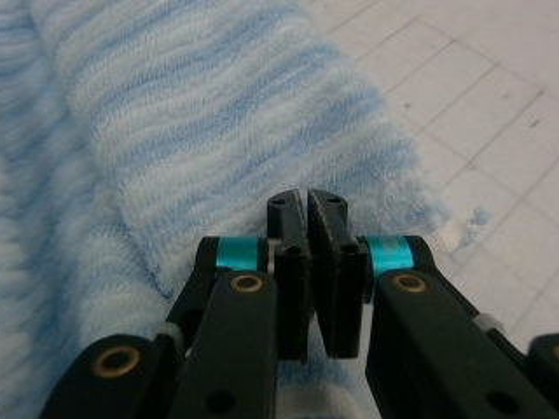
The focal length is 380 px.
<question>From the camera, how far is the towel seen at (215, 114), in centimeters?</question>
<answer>Around 11.6 centimeters.</answer>
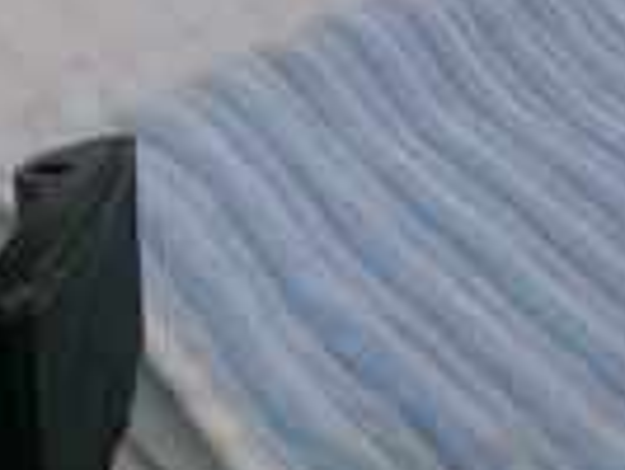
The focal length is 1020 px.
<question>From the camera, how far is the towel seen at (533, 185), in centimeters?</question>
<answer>Around 22.3 centimeters.</answer>
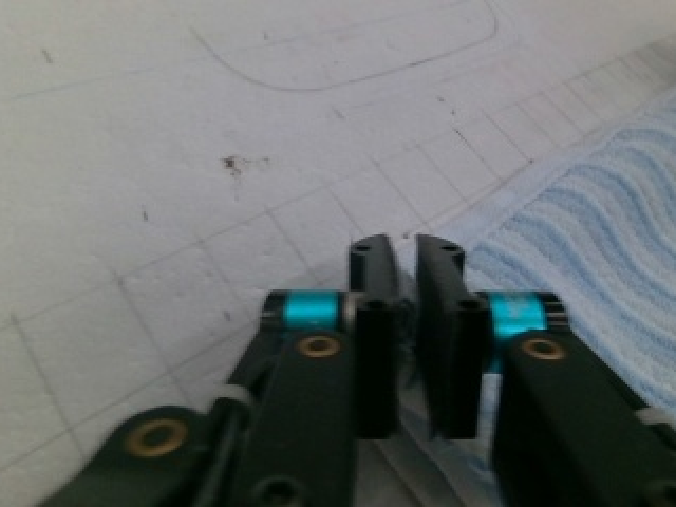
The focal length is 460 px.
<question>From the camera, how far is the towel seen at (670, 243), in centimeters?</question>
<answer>Around 14.4 centimeters.</answer>
